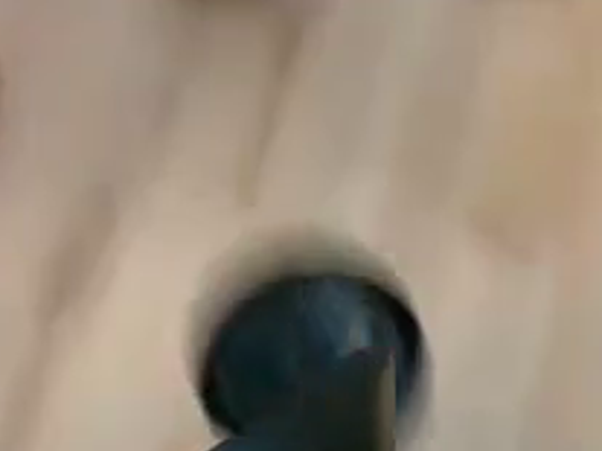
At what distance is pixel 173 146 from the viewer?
40.8cm

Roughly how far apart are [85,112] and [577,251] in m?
0.213

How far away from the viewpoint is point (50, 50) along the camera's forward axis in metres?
0.422

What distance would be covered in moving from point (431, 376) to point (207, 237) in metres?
0.106

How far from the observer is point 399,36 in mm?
426

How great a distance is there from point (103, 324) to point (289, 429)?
30.9cm

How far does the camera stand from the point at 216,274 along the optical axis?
1.281 feet

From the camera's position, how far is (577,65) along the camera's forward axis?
1.382ft

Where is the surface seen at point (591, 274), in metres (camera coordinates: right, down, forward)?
(0.124, 0.021, 0.389)

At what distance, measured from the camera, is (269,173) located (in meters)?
0.404

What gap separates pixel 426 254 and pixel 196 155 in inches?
4.07

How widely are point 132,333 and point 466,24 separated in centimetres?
19.8

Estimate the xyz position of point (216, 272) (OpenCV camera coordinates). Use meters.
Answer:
(-0.031, 0.018, 0.391)

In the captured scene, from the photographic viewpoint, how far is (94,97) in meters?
0.415

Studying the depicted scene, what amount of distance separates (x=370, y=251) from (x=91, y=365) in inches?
4.53

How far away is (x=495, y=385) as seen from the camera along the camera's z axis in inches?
14.76

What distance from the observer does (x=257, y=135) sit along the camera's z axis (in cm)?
41.0

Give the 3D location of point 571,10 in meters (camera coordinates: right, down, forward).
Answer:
(0.127, -0.102, 0.430)
